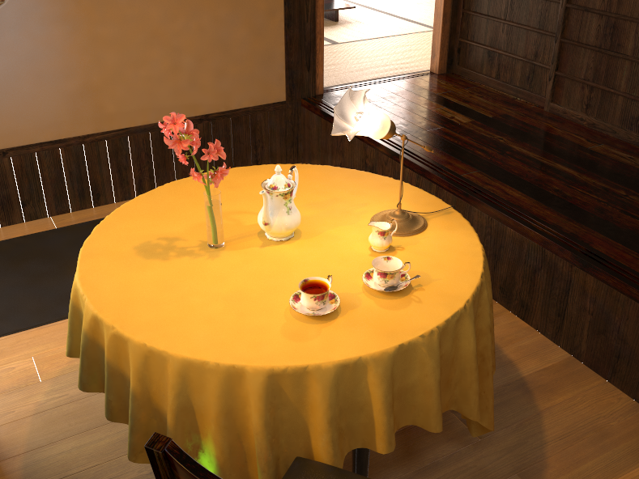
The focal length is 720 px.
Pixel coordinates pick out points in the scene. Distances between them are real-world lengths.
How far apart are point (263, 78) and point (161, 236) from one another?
2.18m

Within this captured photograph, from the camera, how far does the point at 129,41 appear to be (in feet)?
12.6

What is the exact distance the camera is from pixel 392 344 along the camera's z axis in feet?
6.17

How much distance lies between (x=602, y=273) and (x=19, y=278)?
262cm

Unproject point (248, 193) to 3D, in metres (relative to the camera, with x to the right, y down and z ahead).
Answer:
(-0.27, -0.17, 2.69)

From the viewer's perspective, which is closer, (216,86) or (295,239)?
(295,239)

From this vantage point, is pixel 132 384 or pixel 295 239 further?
pixel 295 239

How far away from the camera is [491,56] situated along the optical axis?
15.4ft

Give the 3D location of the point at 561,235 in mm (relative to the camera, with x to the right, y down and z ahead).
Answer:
(992, -19, 2942)

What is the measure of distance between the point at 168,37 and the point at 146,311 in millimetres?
2367

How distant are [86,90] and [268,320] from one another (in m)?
2.40

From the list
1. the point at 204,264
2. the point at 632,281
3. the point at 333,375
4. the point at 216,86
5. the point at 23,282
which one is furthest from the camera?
the point at 216,86

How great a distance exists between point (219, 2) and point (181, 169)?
1.00 metres

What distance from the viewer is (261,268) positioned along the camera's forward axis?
2216mm

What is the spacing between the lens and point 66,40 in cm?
369

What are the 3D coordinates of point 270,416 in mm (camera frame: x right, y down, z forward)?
(-124, 451, 1841)

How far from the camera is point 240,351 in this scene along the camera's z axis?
185 cm

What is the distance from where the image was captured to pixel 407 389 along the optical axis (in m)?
1.97

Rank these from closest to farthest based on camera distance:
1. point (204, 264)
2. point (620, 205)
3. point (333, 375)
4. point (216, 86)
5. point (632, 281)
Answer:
point (333, 375) → point (204, 264) → point (632, 281) → point (620, 205) → point (216, 86)

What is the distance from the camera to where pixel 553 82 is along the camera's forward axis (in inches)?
166

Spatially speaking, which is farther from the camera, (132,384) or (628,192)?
(628,192)

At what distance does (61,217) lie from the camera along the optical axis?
13.2 feet

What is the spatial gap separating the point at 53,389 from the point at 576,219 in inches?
88.0
